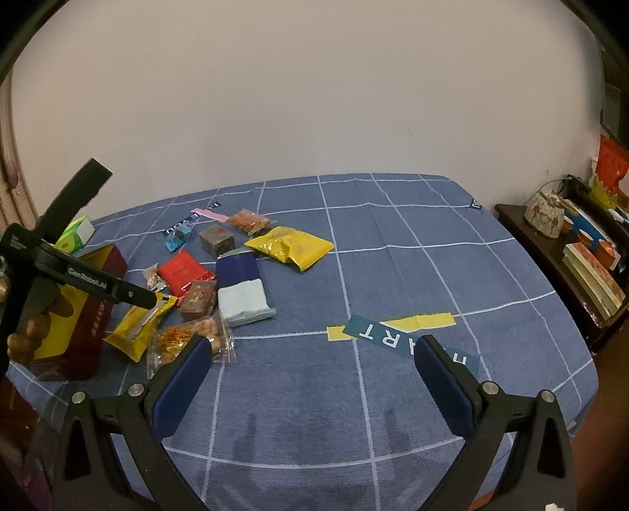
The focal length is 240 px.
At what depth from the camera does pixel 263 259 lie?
0.321 m

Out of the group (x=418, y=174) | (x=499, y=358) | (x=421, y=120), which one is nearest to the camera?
(x=499, y=358)

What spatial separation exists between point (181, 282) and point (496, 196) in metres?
0.808

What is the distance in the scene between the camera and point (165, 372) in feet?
0.225

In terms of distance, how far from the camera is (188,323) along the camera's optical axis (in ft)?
0.695

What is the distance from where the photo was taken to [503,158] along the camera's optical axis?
0.483m

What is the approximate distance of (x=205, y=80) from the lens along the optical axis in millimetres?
378

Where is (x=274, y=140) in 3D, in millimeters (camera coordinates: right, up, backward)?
(-88, 287, -488)

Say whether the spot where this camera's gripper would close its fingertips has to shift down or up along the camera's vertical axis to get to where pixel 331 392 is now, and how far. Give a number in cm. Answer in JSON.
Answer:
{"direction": "down", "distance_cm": 6.7}

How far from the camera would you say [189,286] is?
27.1 cm

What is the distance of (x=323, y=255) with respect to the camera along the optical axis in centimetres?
31.7

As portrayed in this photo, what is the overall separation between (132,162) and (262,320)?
59.9 centimetres

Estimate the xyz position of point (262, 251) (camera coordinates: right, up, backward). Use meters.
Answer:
(-0.066, 0.021, -0.312)

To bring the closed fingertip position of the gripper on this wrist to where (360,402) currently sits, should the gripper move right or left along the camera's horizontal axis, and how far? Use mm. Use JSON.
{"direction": "right", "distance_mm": 37}

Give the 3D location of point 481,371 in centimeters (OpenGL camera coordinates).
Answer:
(15.8, -9.8, -17.2)

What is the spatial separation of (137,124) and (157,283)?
0.466 m

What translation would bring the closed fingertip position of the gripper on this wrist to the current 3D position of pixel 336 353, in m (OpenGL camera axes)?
(0.019, -0.042, -0.080)

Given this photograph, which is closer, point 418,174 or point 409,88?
point 409,88

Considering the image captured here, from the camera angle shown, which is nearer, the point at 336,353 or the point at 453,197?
the point at 336,353

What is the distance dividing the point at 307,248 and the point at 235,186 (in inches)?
13.50

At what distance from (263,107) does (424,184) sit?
399 mm

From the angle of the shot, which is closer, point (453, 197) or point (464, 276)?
point (464, 276)

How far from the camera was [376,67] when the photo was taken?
379mm

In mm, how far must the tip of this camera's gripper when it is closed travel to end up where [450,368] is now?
75

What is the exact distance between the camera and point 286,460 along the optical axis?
13.7 centimetres

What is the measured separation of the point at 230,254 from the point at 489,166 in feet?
2.252

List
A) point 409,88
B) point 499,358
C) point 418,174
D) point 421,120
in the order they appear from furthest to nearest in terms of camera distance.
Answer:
1. point 418,174
2. point 421,120
3. point 409,88
4. point 499,358
